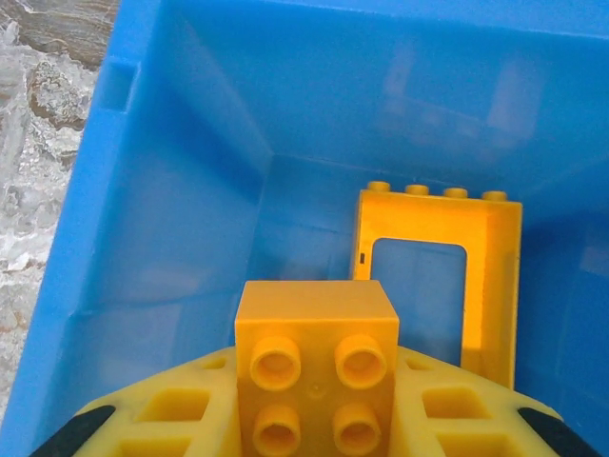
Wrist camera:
[request] Camera distance of the yellow brick at [316, 325] in mm? Leave out the unit.
[reply] 67
[request] whats closer to the camera point [199, 294] or point [78, 103]
[reply] point [199, 294]
[request] Estimate how far point [78, 103] lies from the yellow brick at [316, 325] in the physical scene. Give it in mm. Leave out the unit.
[reply] 219
